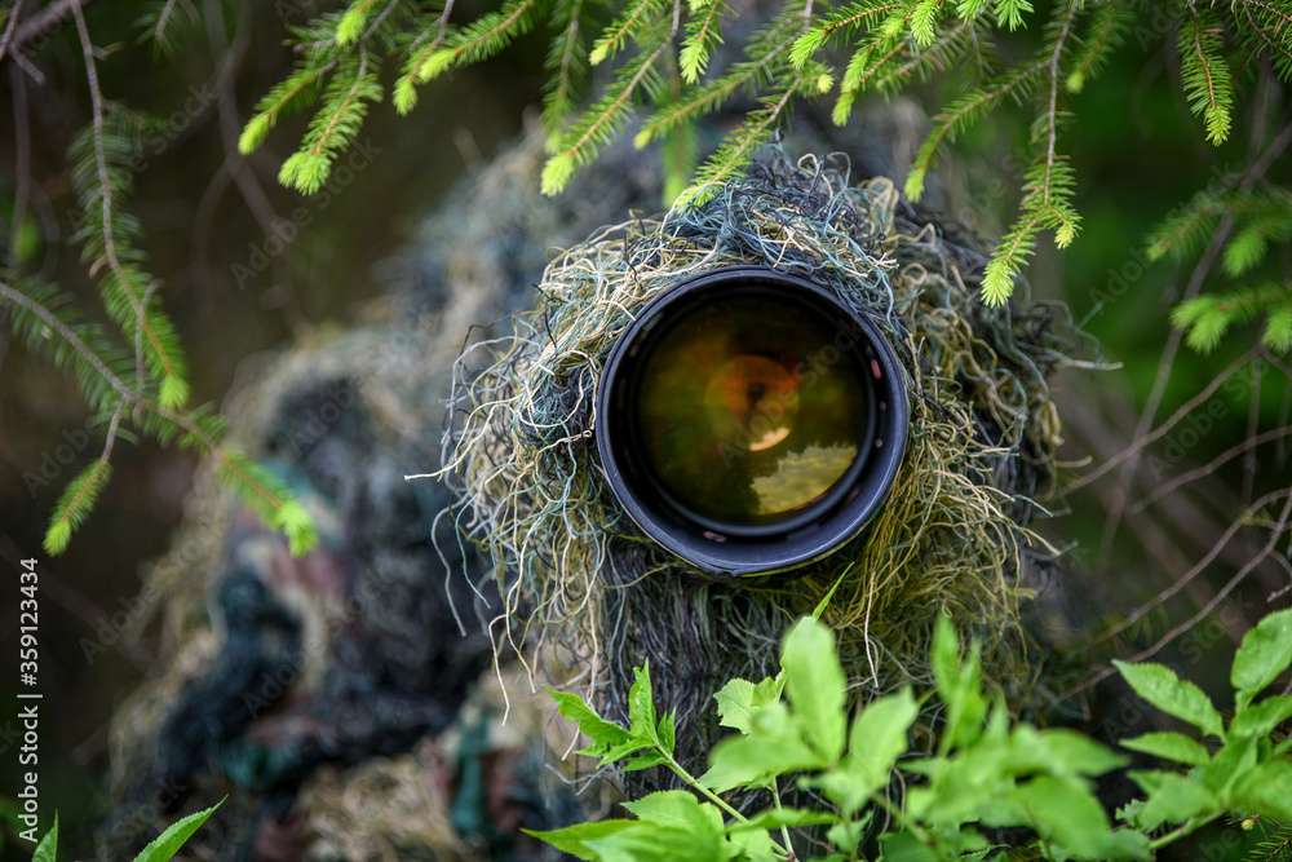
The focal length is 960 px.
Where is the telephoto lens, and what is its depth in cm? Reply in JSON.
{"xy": [751, 420], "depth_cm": 38.6}
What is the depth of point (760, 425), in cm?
38.6
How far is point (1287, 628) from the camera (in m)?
0.285
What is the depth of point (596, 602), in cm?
38.6
